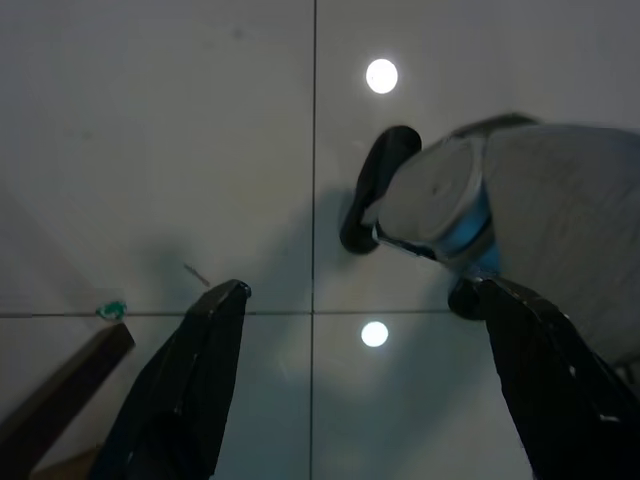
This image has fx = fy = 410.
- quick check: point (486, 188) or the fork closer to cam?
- No fork in view
